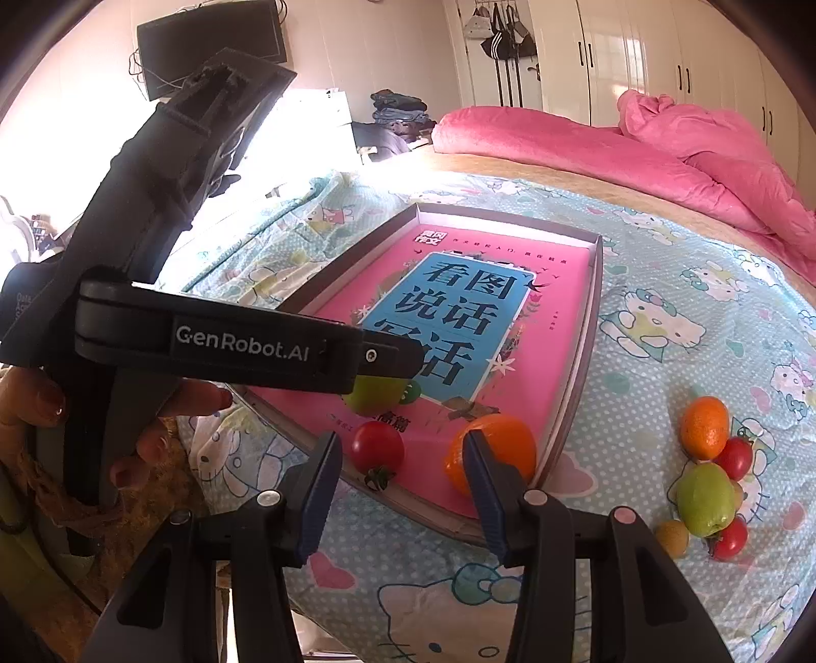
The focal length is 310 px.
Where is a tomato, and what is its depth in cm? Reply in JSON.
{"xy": [377, 448], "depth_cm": 14.7}
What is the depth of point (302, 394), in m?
0.206
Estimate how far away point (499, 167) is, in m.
0.547
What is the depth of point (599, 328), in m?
0.215
